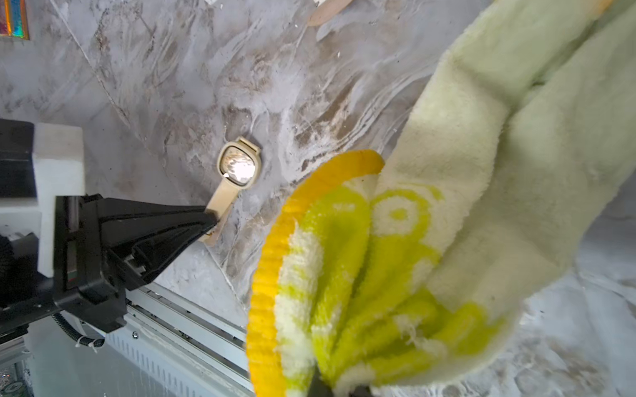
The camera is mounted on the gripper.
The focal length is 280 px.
The Euclidean distance from the point at column 493, row 91 to the table at column 204, row 69 measures 23.3 cm.
From the lens, the table at column 204, row 69 is about 25.7 cm away.
The z-distance from the camera to the point at column 493, row 91 is 11.5 cm.
The camera's distance to the point at column 181, row 371 is greater than its distance to the point at column 590, row 372 by 19.8 cm.
In camera coordinates, the point at column 375, row 103 has a depth of 18.2 cm.
Along the camera's viewing axis, the point at column 135, row 56 is 30.5 cm out.
As the crow flies, the point at column 135, row 56 to the point at column 181, row 371 is 32.6 cm.
The camera sees the point at column 487, row 116 at a depth of 10.8 cm.
